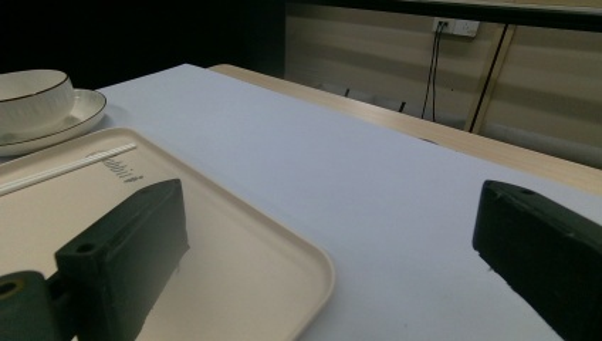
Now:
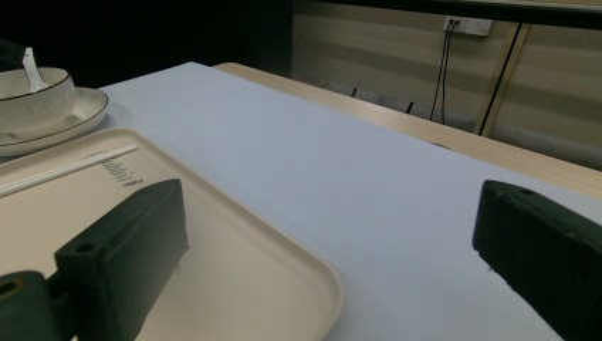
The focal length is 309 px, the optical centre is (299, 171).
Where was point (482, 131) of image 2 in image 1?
[472, 128]
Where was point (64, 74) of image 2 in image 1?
[63, 76]
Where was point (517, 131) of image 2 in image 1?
[506, 129]
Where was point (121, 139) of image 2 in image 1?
[120, 139]
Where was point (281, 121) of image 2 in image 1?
[275, 119]
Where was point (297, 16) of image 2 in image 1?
[289, 18]
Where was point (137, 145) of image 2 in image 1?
[136, 144]
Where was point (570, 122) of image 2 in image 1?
[555, 120]
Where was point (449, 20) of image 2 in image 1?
[438, 22]
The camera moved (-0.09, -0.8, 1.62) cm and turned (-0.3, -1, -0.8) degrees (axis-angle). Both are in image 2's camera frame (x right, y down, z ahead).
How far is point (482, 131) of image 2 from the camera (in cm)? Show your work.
Match in image 1: (472, 128)
Lens distortion: small
Corrected for the turn = (472, 128) rotated by (0.3, 1, 0.8) degrees = (480, 128)
Parallax in y = 128 - 131 = -3 px, too small to triangulate
Depth ≈ 135.9 cm
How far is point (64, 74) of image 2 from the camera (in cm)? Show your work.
Match in image 1: (63, 76)
Lens distortion: small
Corrected for the turn = (63, 76) rotated by (0.3, 1, 0.8) degrees = (72, 72)
Parallax in x = 72 - 64 = 8 px, too small to triangulate
Depth ≈ 40.8 cm
